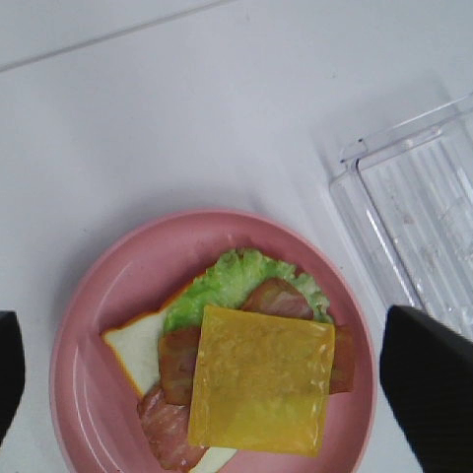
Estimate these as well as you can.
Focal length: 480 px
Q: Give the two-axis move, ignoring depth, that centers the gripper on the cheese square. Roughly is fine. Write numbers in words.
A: four centimetres to the right / twelve centimetres down
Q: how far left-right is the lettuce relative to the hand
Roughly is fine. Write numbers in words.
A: three centimetres to the right
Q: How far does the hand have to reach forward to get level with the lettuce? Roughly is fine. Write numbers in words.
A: eighteen centimetres
